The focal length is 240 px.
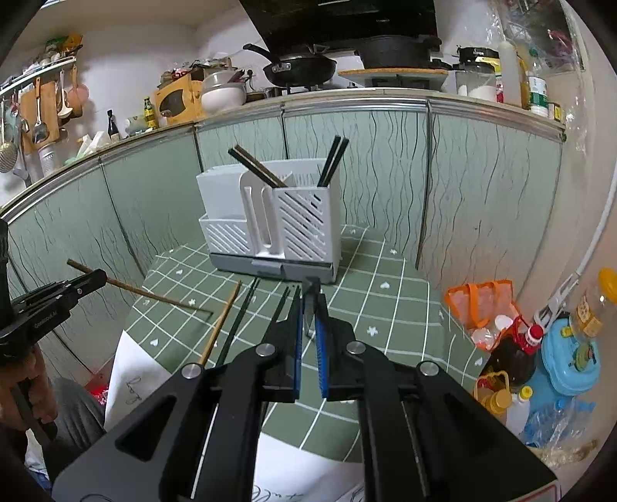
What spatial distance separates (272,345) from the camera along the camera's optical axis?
8.2 centimetres

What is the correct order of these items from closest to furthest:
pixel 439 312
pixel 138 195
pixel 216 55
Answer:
1. pixel 439 312
2. pixel 138 195
3. pixel 216 55

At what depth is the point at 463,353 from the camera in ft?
0.833

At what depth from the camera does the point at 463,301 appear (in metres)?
0.540

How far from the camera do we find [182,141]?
2.740 feet

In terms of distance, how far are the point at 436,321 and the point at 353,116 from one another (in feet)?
1.875

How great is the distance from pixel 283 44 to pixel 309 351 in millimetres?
1392

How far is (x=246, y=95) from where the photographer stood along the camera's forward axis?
0.846 metres

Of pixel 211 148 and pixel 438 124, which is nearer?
pixel 438 124

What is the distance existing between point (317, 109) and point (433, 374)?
727 millimetres

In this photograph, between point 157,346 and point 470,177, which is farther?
point 470,177

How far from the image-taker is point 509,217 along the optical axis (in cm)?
50.3

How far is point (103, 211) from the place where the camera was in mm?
583

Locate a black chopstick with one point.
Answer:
[311, 288]

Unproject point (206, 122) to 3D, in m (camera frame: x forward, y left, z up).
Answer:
(0.820, 0.410, 0.510)

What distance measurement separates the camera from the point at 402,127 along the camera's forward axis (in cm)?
55.2

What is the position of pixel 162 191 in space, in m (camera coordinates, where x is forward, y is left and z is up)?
(0.804, 0.574, 0.221)
